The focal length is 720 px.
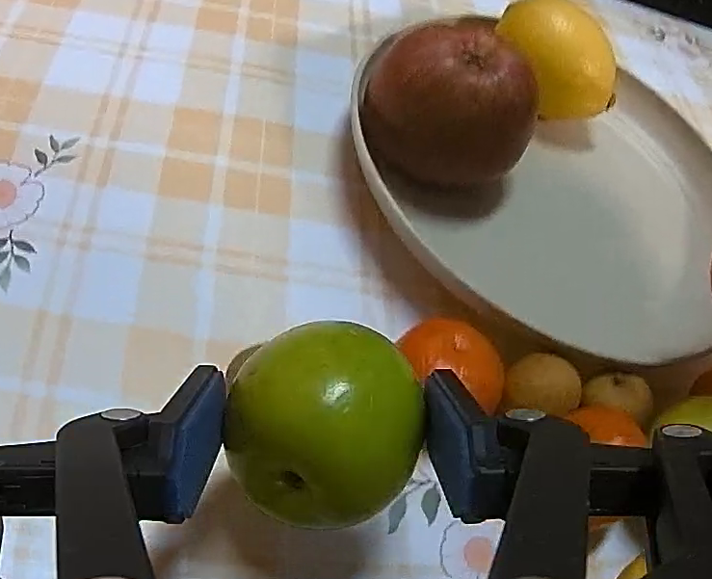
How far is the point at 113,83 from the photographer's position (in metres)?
0.27

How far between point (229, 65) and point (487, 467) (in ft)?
0.79

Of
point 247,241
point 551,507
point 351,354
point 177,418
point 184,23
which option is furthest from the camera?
point 184,23

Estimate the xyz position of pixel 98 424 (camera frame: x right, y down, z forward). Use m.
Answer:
(-0.039, 0.021, 0.103)

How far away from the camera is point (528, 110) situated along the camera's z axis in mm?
259

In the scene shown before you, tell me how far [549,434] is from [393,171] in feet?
0.62

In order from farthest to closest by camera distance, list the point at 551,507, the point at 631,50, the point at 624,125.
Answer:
1. the point at 631,50
2. the point at 624,125
3. the point at 551,507

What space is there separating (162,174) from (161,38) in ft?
0.27

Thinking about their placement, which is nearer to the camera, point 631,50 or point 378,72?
point 378,72

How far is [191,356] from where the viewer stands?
0.713ft

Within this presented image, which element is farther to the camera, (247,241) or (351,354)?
(247,241)

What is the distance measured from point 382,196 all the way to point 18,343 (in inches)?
5.07

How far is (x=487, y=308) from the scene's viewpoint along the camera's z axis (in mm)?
231

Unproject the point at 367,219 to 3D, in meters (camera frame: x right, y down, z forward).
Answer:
(0.004, -0.026, 0.271)

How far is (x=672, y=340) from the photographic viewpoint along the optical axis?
0.859ft

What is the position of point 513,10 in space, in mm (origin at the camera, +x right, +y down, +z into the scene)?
(74, -127, 309)

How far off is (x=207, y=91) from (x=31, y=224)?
99 mm

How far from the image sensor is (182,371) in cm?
21.4

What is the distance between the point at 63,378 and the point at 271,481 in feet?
0.30

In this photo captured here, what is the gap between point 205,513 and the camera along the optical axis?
0.625ft

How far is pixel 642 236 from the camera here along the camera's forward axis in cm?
30.9

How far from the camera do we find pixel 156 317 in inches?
8.70
